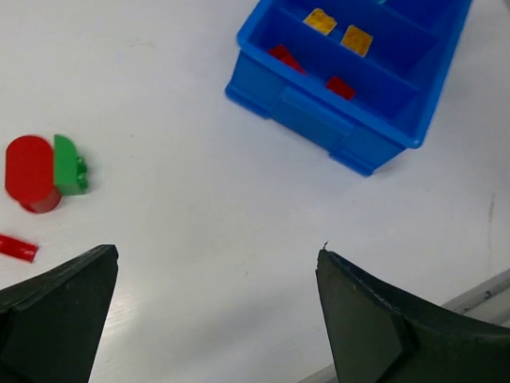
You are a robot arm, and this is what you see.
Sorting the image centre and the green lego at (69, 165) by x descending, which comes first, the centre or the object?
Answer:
the centre
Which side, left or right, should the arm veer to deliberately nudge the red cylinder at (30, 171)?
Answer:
left
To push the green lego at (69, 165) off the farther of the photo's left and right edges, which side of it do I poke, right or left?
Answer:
left
